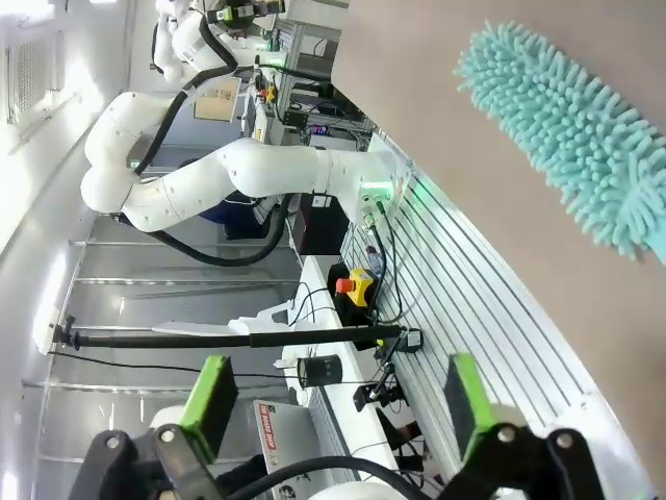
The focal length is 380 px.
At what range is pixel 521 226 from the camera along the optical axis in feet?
1.240

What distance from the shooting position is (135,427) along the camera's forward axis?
2747 mm

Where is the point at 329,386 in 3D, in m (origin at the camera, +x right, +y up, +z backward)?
(-0.013, -0.364, -1.018)

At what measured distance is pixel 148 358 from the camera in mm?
3148

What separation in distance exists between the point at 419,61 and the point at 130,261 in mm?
4070

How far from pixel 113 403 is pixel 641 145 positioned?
3670 mm

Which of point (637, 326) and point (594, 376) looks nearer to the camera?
point (637, 326)

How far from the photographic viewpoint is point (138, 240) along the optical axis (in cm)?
403.1

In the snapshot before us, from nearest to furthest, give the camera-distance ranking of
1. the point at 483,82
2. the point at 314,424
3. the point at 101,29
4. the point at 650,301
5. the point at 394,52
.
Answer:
the point at 650,301
the point at 483,82
the point at 394,52
the point at 314,424
the point at 101,29

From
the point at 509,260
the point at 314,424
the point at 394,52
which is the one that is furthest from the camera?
the point at 314,424

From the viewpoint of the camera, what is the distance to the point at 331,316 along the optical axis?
3.398 feet

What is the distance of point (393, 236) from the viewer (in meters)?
0.928

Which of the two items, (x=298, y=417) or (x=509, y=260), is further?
(x=298, y=417)

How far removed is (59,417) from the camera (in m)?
2.452

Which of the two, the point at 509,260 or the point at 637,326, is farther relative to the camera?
the point at 509,260

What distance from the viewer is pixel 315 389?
107.1cm

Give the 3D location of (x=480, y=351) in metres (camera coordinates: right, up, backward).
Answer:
(0.263, -0.169, -0.630)

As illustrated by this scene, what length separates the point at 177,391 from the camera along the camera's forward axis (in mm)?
3144

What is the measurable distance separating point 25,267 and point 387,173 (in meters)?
3.041

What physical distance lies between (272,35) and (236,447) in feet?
11.345

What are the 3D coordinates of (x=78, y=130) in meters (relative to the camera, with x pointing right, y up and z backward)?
(-2.690, 1.336, -3.158)

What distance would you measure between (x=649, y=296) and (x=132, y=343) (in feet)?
2.137

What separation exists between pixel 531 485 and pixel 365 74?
796mm
